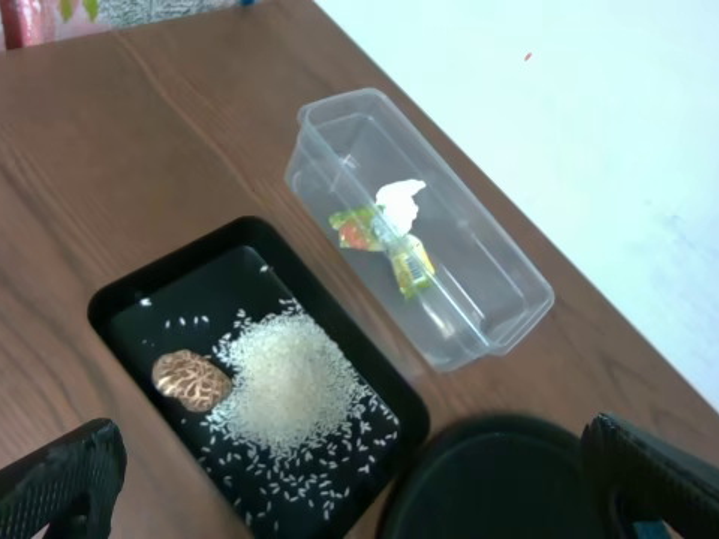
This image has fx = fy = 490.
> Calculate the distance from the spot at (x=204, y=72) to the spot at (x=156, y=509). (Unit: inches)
19.5 inches.
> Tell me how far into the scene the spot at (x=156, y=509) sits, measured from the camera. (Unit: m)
0.362 metres.
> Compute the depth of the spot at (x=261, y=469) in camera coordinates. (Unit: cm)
40.3 centimetres.
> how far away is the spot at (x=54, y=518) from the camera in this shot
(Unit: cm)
7.4 centimetres.
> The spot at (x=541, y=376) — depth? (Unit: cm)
59.1 centimetres.
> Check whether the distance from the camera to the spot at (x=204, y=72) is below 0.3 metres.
No.
